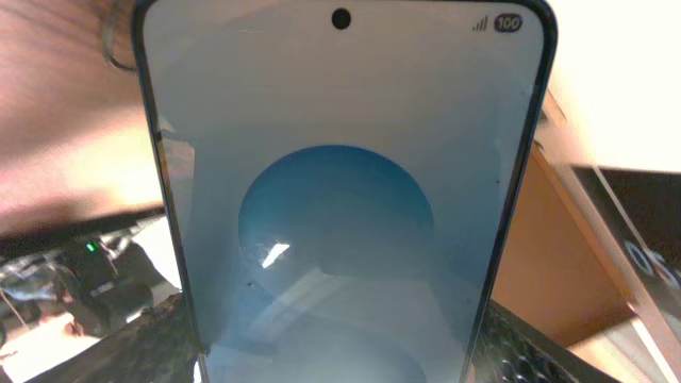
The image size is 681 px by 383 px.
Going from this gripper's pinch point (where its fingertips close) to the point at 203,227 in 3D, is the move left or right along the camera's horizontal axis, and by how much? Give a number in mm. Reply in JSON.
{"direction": "left", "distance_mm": 29}

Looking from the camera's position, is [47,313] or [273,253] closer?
[273,253]

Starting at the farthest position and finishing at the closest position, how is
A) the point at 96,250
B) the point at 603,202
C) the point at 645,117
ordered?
the point at 603,202, the point at 96,250, the point at 645,117

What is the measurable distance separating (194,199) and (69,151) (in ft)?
1.045

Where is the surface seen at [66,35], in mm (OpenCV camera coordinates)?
(-157, -90, 196)

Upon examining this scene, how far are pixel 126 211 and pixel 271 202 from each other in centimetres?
59.2

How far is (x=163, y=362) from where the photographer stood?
8.0cm

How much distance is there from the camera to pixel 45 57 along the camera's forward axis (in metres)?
0.203

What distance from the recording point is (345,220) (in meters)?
0.074

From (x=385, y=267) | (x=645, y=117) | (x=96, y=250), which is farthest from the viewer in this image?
(x=96, y=250)

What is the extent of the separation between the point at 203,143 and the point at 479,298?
71 millimetres

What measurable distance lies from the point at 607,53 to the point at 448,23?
546mm

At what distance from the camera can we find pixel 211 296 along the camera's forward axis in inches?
3.28

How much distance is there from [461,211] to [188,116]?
0.190ft

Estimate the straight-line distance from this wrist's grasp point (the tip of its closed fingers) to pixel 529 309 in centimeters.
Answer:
97.0

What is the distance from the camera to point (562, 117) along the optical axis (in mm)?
673

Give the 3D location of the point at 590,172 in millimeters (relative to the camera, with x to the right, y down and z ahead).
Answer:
(623, -48, 859)

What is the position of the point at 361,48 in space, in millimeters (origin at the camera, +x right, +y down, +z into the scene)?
(3, -25, 60)

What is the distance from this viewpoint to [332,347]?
0.293 ft

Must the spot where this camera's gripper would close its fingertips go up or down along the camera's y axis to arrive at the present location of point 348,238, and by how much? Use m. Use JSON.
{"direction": "up", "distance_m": 0.023}

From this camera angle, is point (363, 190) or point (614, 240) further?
point (614, 240)

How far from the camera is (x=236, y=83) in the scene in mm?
63

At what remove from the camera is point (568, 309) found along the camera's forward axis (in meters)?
0.875

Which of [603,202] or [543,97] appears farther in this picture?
[603,202]

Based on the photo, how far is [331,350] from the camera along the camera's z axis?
0.090 m

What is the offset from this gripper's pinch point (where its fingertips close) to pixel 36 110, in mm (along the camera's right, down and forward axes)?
(-210, -91, 142)

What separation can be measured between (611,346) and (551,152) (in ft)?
3.314
